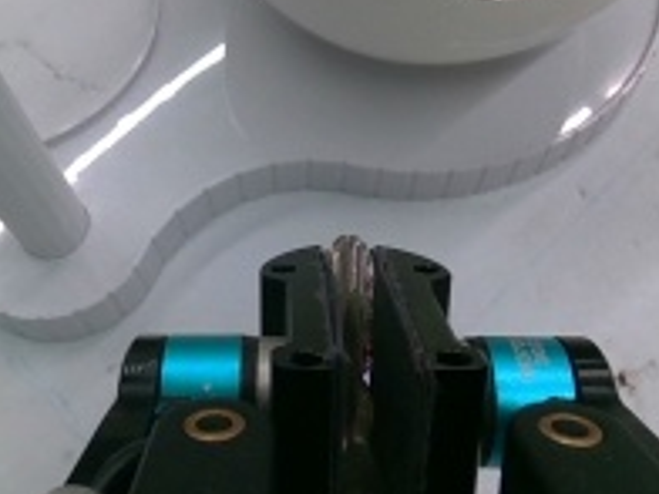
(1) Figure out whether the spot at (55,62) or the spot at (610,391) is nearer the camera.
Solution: The spot at (610,391), by the look of it.
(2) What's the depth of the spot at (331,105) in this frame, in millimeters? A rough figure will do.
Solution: I'd estimate 222 mm.
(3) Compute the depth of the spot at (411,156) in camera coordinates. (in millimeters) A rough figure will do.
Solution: About 217 mm from the camera.
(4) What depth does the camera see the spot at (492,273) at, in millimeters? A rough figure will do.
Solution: 216 mm from the camera.
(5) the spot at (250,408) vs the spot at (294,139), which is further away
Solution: The spot at (294,139) is further.
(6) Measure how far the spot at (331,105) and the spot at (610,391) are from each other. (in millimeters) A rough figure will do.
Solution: Close to 154 mm.
